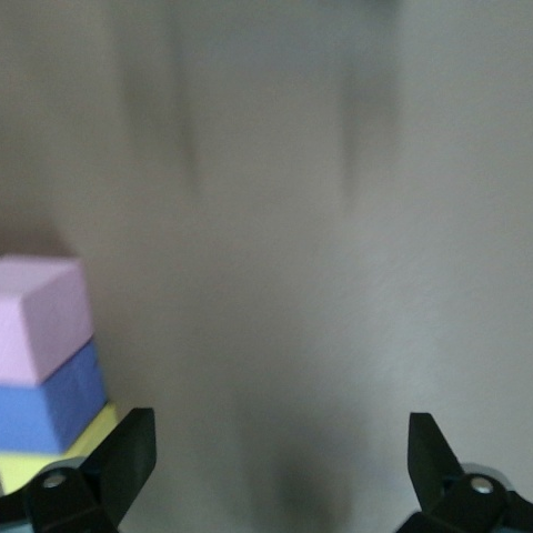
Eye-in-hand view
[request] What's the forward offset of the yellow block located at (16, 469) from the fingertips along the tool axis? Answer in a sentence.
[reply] The remaining forward travel before the fingers are even with the yellow block located at (16, 469) is 13.9 cm.
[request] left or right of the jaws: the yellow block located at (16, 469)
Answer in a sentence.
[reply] Relative to the gripper, the yellow block located at (16, 469) is on the left.
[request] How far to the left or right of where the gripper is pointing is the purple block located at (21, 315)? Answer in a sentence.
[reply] The left/right gap between the gripper fingers and the purple block located at (21, 315) measures 16.1 cm left.
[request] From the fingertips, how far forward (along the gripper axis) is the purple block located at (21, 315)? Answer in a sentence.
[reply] The along-axis distance from the fingertips to the purple block located at (21, 315) works out to 9.2 cm.
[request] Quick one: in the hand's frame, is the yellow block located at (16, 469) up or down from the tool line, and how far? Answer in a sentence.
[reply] The TCP, moving up or down in the gripper's frame to center on the yellow block located at (16, 469), needs to go 9.5 cm down.
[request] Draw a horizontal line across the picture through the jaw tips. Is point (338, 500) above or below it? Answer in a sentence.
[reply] In the picture, point (338, 500) is below the jaw tips.
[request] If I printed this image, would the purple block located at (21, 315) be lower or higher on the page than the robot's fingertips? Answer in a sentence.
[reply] The purple block located at (21, 315) is higher in the image.
